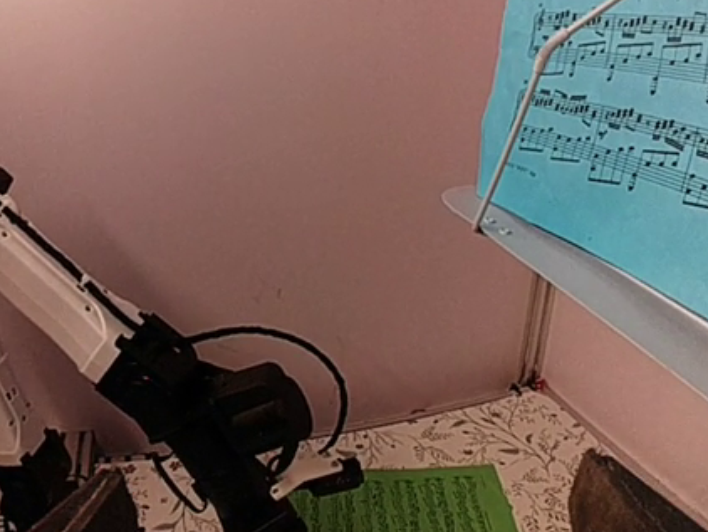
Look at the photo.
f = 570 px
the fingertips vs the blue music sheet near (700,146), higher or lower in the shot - Lower.
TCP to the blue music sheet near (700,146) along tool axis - 10.3cm.
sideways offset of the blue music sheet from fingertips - 12.2cm to the right.
